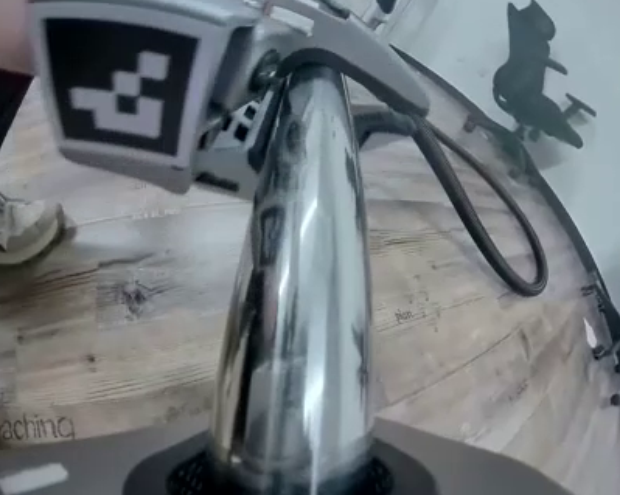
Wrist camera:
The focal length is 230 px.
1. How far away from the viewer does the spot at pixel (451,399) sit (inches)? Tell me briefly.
The spot at pixel (451,399) is at a depth of 12.1 in.
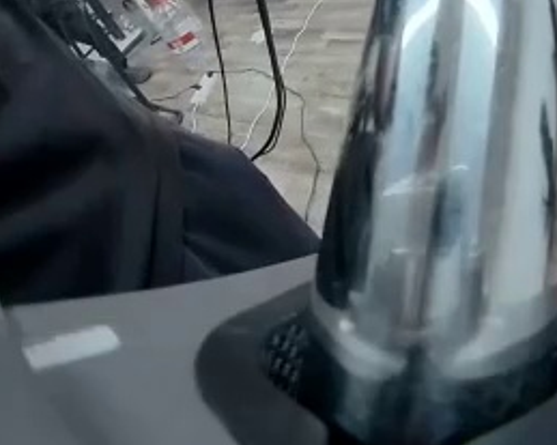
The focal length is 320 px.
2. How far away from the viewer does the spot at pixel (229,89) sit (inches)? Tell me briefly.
The spot at pixel (229,89) is at a depth of 65.9 in.
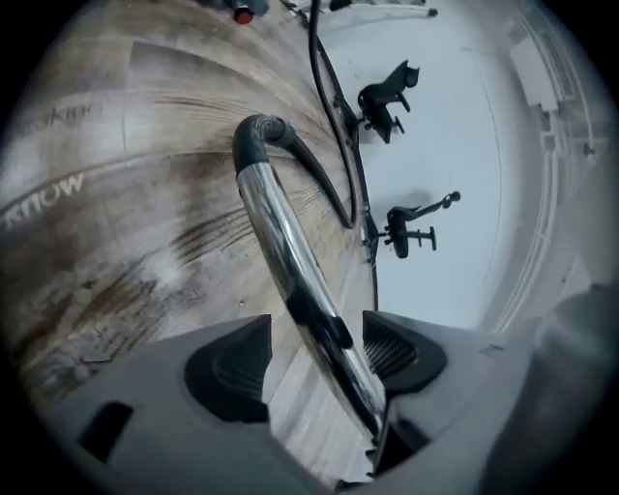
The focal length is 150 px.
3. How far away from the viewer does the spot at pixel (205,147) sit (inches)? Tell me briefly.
The spot at pixel (205,147) is at a depth of 5.6 in.
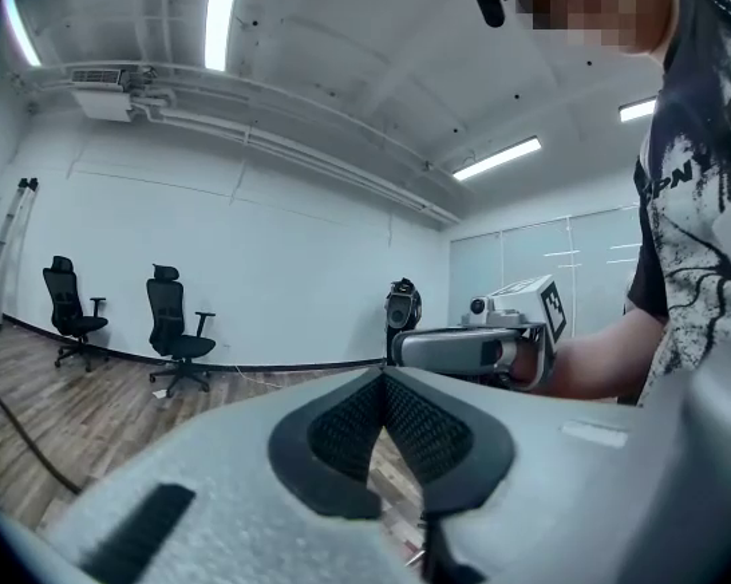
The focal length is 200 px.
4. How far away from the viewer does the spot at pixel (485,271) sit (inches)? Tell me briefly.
The spot at pixel (485,271) is at a depth of 116.3 in.
